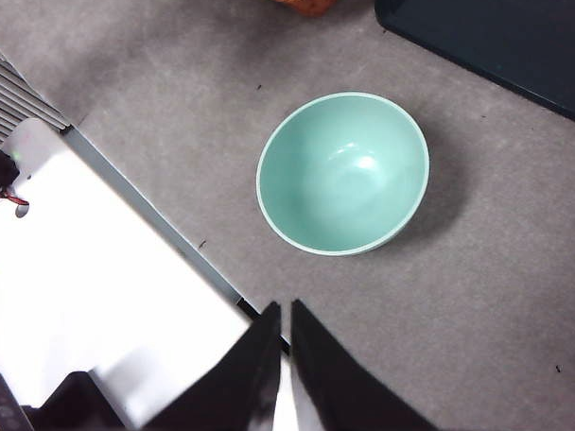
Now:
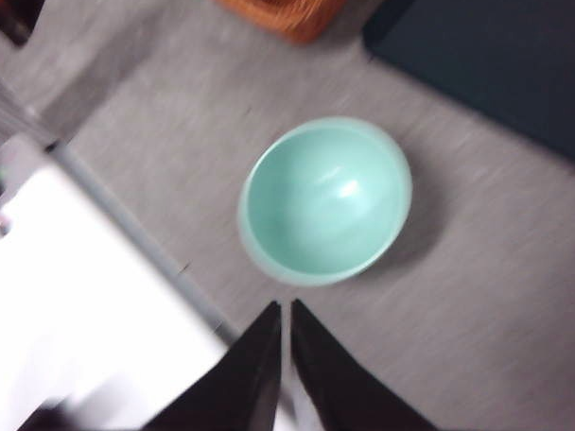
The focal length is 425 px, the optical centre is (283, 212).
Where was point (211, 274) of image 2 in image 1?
[227, 252]
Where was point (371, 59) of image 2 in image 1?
[384, 30]
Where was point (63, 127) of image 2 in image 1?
[73, 108]
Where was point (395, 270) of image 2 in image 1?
[416, 243]
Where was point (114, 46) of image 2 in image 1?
[122, 25]
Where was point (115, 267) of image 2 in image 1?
[131, 247]
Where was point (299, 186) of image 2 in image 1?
[315, 161]
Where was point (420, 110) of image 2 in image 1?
[439, 79]
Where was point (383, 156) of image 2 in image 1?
[402, 126]
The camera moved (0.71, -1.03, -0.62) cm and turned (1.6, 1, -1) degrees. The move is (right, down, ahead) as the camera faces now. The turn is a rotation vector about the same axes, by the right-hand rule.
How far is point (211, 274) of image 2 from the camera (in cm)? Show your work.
Match in image 1: (227, 252)
Lens distortion: small
With the camera's turn undone = (227, 252) rotated by (-1.6, -1, 1) degrees = (218, 263)
Parallax in y = 263 - 274 = -11 px
Pixels from centre = 263 - 212 = 51 px
Depth = (focal length * move down - pixels from centre * move ahead) / parallax = (425 * (-1.03) - 51 * (-0.62)) / (-11) = (-437.75 - (-31.62)) / (-11) = -406.13 / (-11) = 36.9 cm
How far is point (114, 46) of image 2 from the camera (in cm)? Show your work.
Match in image 1: (122, 25)
Lens distortion: small
With the camera's turn undone = (122, 25) rotated by (-1.6, -1, 1) degrees = (119, 35)
Parallax in y = 35 - 46 = -11 px
Pixels from centre = 35 - 212 = -177 px
Depth = (focal length * move down - pixels from centre * move ahead) / parallax = (425 * (-1.03) - (-177) * (-0.62)) / (-11) = (-437.75 - 109.74) / (-11) = -547.49 / (-11) = 49.8 cm
